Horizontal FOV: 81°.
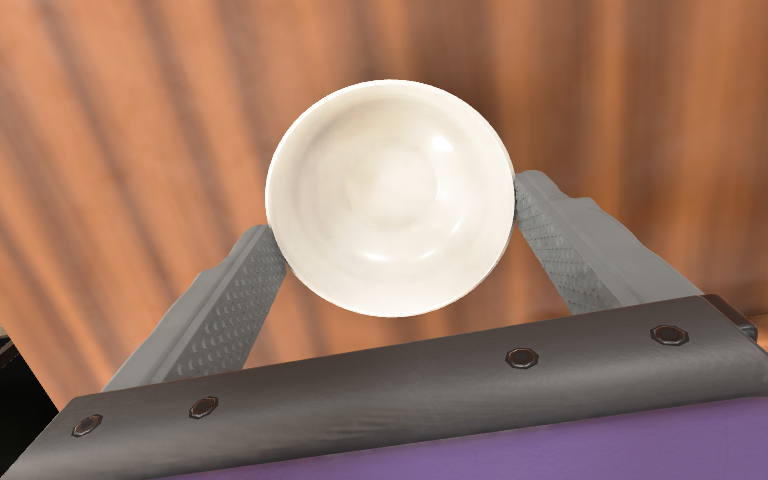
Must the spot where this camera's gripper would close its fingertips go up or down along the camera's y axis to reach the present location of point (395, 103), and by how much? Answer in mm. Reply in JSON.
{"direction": "up", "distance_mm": 50}

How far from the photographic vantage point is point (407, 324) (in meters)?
0.275

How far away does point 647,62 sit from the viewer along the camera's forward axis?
209 millimetres

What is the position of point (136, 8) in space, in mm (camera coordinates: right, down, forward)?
(-113, -106, 207)

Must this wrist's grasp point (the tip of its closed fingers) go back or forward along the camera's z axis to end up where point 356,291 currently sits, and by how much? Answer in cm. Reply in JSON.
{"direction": "forward", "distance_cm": 2.0}

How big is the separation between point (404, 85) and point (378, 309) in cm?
9.5

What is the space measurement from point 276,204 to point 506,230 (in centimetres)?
9.3

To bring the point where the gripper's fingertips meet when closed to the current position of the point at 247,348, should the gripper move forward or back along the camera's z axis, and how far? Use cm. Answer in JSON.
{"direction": "back", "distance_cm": 4.2}

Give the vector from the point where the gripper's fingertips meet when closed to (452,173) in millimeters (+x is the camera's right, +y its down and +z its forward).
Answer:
(27, -24, 18)

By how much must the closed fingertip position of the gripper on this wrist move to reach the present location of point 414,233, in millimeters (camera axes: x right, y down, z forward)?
(11, 3, 32)

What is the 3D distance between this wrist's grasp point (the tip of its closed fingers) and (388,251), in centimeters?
3.6

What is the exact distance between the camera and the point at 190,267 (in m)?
0.263

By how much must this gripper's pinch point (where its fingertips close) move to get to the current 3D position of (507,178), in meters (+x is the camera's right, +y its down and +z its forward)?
(0.043, -0.018, -0.012)

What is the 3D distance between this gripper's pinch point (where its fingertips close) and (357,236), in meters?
0.036

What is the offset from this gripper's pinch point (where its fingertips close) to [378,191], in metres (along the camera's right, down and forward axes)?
(-0.007, -0.017, 0.025)

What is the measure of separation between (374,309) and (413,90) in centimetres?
9.4

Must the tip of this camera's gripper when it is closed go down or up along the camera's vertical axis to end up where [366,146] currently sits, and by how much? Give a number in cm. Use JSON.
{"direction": "up", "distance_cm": 3.6}

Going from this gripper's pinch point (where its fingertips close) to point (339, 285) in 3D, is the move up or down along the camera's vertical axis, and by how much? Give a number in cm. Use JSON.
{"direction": "down", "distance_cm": 2.6}

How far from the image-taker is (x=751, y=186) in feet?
0.760

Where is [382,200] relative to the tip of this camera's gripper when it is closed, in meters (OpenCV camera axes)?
(-0.005, -0.013, 0.027)
